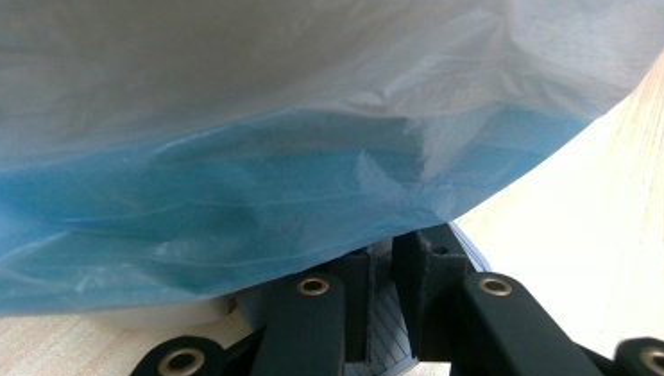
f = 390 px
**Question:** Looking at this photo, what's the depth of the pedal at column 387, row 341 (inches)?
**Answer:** 3.6 in.

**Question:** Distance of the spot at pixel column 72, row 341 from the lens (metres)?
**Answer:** 0.105 m.

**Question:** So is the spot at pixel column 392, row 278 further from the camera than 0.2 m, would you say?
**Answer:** No.

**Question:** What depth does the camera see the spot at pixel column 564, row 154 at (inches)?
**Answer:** 6.2 in.

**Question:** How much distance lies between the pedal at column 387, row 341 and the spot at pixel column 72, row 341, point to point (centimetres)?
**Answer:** 8.4 cm.

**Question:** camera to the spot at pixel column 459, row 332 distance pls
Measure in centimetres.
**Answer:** 7.1 cm.

